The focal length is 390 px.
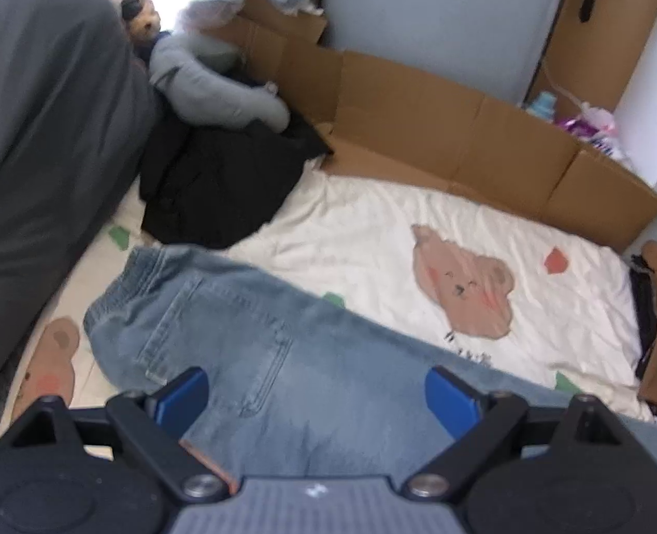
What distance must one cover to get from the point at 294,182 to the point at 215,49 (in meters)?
0.31

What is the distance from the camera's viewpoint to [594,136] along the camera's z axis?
0.58m

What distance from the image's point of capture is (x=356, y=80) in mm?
714

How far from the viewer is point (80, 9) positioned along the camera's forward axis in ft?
1.17

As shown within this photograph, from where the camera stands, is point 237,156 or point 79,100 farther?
point 237,156

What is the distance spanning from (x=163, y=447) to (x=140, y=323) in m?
0.39

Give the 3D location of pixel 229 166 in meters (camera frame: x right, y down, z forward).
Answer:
(-0.157, -0.161, 0.582)

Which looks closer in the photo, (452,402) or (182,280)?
(452,402)

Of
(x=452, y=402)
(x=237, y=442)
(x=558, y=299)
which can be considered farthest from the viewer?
(x=558, y=299)

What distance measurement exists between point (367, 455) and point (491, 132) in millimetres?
577

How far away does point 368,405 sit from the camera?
17.25 inches

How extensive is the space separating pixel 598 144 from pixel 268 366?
71.3 cm

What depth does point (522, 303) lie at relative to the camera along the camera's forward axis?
1.911ft

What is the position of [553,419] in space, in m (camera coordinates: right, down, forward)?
(0.057, 0.038, 0.079)

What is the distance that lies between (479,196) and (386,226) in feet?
0.77

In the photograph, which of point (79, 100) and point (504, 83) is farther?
point (504, 83)

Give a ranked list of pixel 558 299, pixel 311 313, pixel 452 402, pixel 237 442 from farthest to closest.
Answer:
pixel 558 299
pixel 311 313
pixel 237 442
pixel 452 402

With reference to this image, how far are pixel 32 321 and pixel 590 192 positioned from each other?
3.193 ft

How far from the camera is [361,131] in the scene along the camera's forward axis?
0.80 metres

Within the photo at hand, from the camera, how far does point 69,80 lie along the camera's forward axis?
1.274ft

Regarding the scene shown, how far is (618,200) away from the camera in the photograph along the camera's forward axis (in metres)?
0.55

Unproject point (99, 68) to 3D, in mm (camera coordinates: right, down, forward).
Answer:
(-325, -288, 422)

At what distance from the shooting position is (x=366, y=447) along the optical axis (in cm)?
40.6
